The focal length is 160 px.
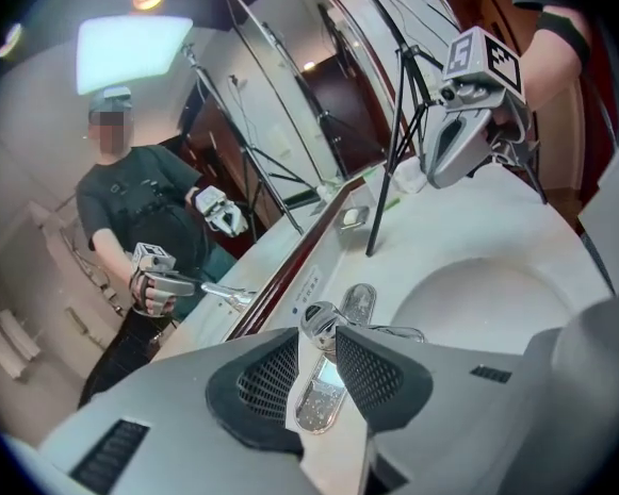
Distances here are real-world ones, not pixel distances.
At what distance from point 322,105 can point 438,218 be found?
691mm

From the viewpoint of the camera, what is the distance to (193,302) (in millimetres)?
618

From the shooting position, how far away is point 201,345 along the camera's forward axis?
41.7 cm

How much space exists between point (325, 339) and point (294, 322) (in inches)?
4.94

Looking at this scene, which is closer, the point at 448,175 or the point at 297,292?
the point at 448,175

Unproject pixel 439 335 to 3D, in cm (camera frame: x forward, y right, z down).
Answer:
(18.4, 19.6, 13.6)

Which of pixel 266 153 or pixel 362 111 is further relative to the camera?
pixel 266 153

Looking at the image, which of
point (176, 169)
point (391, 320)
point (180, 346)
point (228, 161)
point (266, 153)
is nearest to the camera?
point (391, 320)

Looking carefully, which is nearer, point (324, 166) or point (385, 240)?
point (385, 240)

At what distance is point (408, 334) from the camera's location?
0.434 feet

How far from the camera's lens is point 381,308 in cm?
26.4

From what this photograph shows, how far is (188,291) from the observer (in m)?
0.26

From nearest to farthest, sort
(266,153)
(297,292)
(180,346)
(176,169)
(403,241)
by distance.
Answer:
(297,292) → (403,241) → (180,346) → (176,169) → (266,153)

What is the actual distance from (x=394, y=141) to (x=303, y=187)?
0.68 metres

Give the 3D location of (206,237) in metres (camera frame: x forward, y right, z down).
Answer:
(0.702, -0.496, -0.046)

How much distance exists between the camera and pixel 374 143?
0.63 metres

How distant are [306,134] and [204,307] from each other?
0.94 meters

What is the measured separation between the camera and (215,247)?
745 mm

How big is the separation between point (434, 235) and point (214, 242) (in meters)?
0.89

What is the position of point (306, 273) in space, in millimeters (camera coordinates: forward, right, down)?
(319, -7, 51)

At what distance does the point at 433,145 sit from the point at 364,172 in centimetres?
37.0

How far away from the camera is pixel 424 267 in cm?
28.0

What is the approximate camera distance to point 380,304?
10.64 inches
